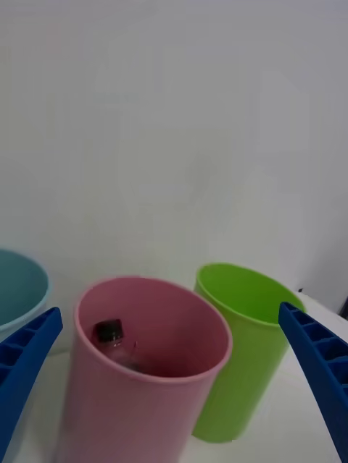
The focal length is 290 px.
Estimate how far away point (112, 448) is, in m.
0.254
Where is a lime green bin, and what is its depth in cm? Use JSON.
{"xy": [251, 307], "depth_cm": 49.1}
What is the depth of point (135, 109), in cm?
40.4
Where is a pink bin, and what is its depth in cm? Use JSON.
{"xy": [104, 410], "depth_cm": 24.1}
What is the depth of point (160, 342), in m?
0.385
